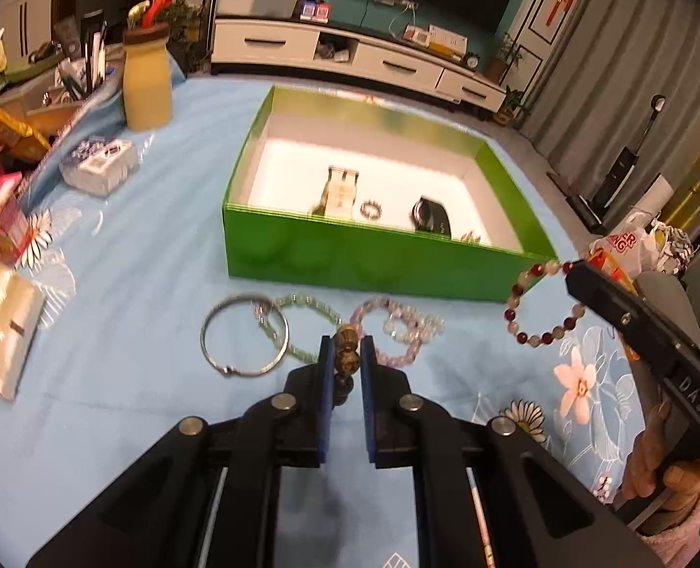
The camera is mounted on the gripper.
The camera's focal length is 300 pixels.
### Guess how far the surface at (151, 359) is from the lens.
~6.3in

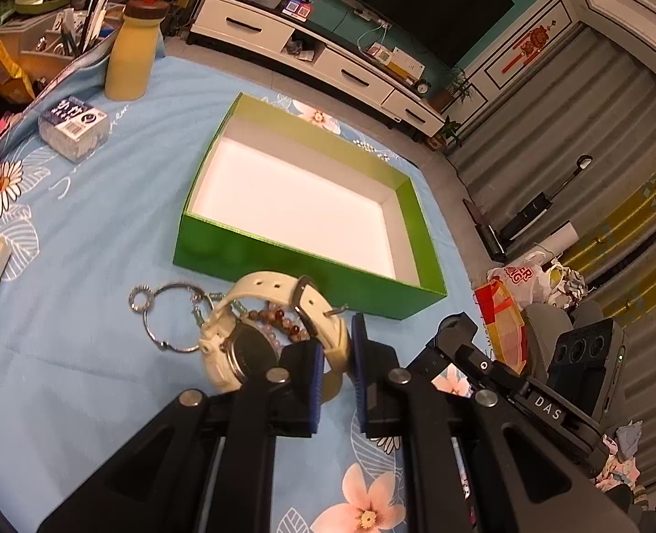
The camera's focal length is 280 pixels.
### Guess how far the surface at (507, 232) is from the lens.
~74.4in

